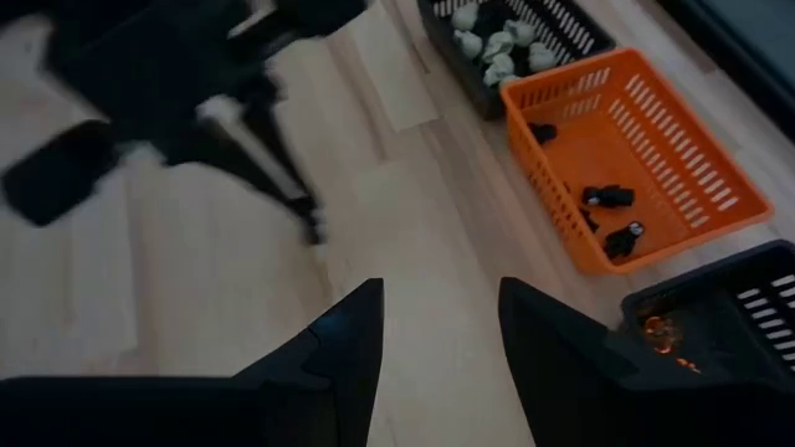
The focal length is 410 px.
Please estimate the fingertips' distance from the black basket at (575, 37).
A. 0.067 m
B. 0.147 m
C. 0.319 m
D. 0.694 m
C. 0.319 m
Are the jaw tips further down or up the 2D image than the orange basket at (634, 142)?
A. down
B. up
A. down
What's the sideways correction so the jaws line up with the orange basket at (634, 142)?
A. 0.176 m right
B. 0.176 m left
A. 0.176 m right
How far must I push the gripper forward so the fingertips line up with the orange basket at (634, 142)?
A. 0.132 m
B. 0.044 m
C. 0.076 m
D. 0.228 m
D. 0.228 m
